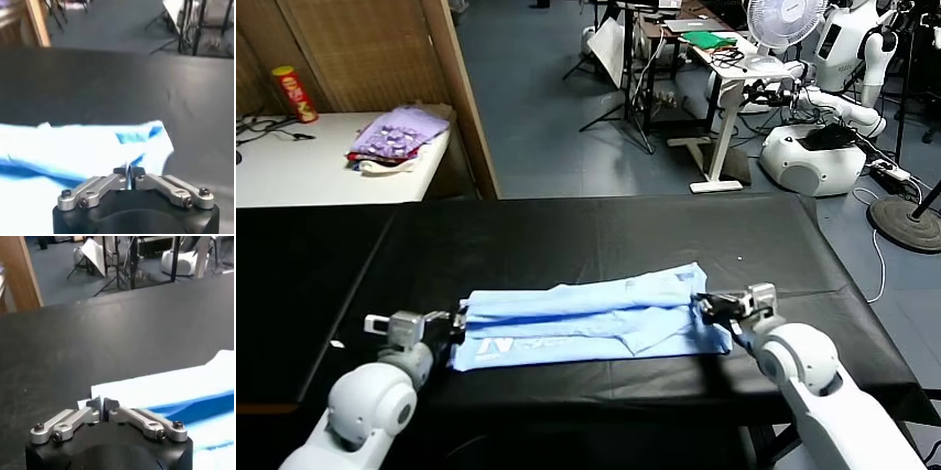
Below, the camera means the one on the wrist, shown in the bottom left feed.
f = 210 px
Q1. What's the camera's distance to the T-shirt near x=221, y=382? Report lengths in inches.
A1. Approximately 11.9 inches.

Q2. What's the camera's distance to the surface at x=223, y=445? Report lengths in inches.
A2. Approximately 9.0 inches.

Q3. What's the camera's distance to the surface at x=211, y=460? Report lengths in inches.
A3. Approximately 8.6 inches.

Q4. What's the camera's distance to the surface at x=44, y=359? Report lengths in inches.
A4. Approximately 14.3 inches.

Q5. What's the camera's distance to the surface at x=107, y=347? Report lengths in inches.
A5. Approximately 15.2 inches.

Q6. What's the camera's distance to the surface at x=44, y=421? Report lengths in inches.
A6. Approximately 10.4 inches.

